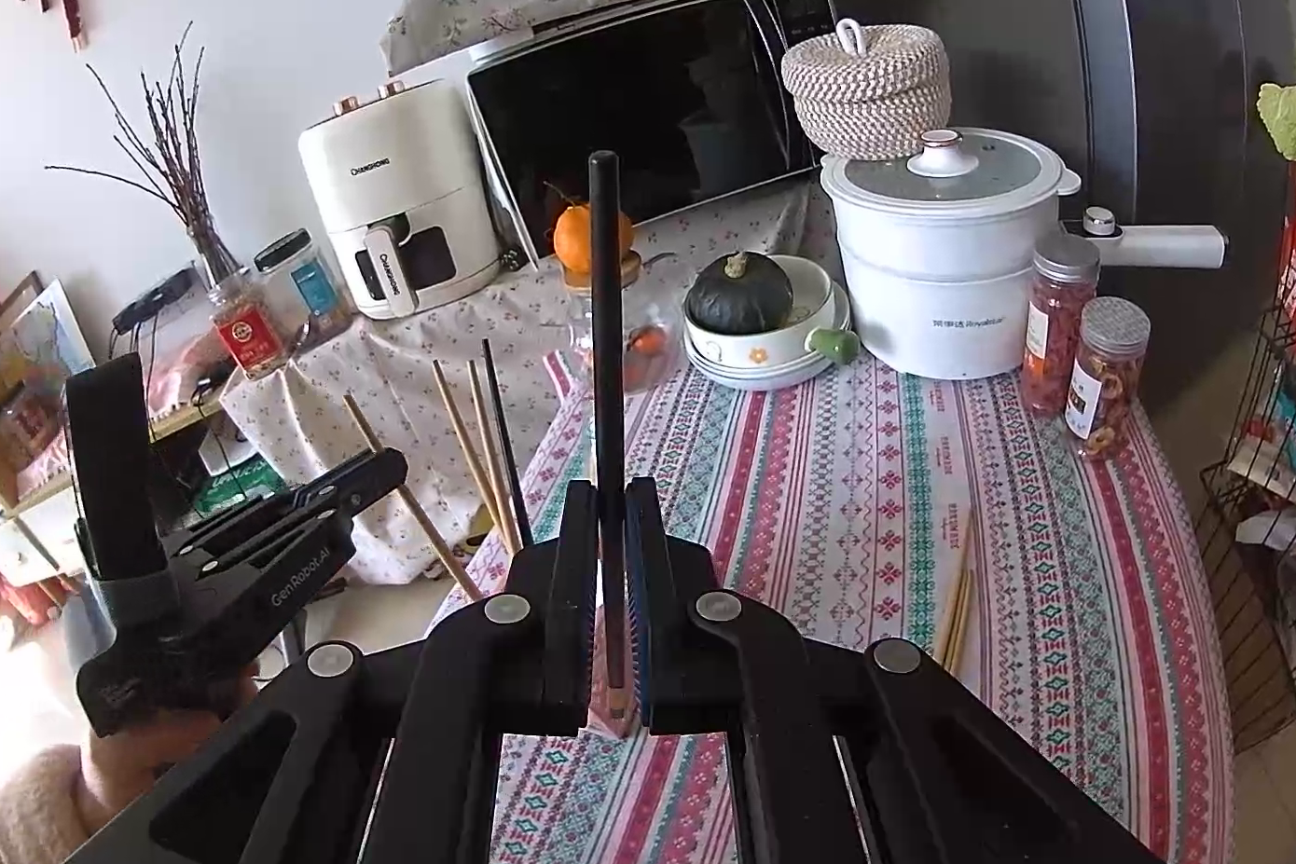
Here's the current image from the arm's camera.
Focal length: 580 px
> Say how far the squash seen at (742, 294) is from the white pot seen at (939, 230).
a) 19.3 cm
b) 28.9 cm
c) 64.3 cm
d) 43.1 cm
a
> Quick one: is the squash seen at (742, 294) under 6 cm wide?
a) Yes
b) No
b
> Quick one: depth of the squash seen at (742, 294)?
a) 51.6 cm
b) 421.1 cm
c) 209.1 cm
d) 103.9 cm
a
